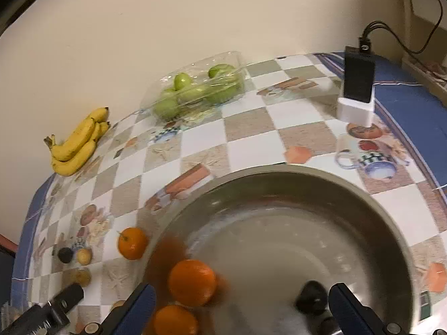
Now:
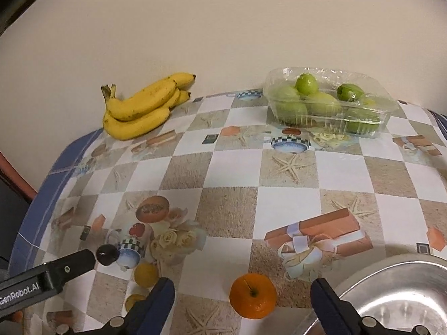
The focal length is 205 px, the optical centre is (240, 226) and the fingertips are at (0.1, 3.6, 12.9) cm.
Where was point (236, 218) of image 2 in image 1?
[130, 199]
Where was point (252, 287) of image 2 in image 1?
[125, 235]
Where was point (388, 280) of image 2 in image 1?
[213, 202]
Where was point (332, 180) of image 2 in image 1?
[192, 147]
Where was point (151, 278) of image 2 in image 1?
[88, 257]
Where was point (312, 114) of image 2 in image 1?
[180, 104]
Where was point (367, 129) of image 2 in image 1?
[229, 95]
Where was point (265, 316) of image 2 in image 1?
[142, 255]
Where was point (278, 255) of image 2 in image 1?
[152, 213]
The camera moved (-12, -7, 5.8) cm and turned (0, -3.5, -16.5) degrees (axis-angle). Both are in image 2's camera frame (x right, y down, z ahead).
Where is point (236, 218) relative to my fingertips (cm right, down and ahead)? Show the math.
Same point in image 1: (130, 199)
Lens distortion: too large to triangulate
Estimated depth ≈ 21.0 cm
Right of the camera = (x − centre x) × depth / focal length = (236 − 240) × 21.0 / 205 = -0.4 cm
Down from the camera = (y − centre y) × depth / focal length = (218 − 226) × 21.0 / 205 = -0.8 cm
From the fingertips = (right, down, depth) − fingertips = (-0.4, -0.8, 21.0) − (0.1, 3.6, 12.9) = (-0.5, -4.4, 8.1) cm
Is that point where the fingertips would close? no
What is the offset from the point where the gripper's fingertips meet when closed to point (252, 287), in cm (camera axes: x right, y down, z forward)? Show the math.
Same point in image 1: (125, 235)
Lens distortion: too large to triangulate
Estimated depth ≈ 14.8 cm
Right of the camera ≈ 0.9 cm
Down from the camera ≈ 4.6 cm
From the fingertips = (right, down, depth) − fingertips = (0.9, 4.6, 14.8) − (0.1, 3.6, 12.9) = (0.8, 1.0, 1.9) cm
Is that point where the fingertips would close? no
